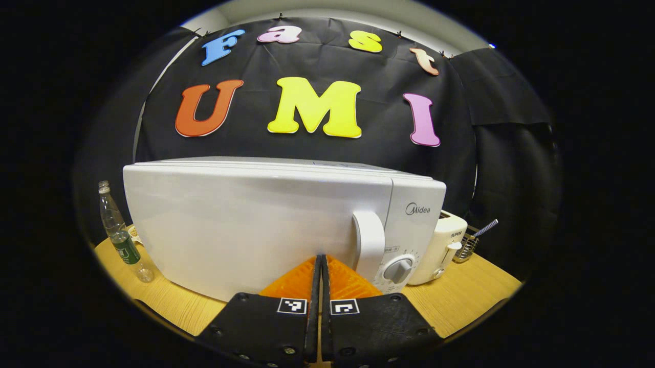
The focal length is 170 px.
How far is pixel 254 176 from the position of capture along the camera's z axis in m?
0.108

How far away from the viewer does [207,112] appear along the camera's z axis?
0.439 m

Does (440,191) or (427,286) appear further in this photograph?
(427,286)

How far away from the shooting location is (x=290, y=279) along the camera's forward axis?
9.4cm

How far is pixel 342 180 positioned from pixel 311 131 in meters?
0.462

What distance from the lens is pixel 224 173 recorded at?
0.343ft

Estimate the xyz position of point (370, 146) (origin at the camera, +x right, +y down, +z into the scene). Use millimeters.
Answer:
(162, -160, 555)

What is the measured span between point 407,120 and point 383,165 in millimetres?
251

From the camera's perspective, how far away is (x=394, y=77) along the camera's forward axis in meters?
0.539

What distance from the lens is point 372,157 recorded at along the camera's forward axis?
558 millimetres

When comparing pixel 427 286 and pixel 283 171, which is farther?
pixel 427 286

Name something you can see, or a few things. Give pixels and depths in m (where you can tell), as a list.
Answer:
- plastic bottle (120, 240)
- white microwave (256, 219): 0.115 m

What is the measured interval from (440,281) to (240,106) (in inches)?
32.41

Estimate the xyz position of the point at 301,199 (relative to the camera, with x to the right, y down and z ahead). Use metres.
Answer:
(-0.017, 0.011, 0.117)

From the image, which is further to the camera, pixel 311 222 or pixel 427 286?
pixel 427 286

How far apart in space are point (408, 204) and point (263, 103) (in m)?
0.583

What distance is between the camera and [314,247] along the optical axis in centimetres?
12.7

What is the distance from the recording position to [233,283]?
12.5 centimetres
